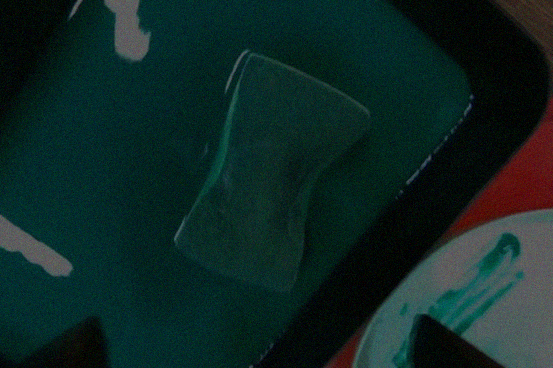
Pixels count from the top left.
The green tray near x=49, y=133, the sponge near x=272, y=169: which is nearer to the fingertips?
The sponge.
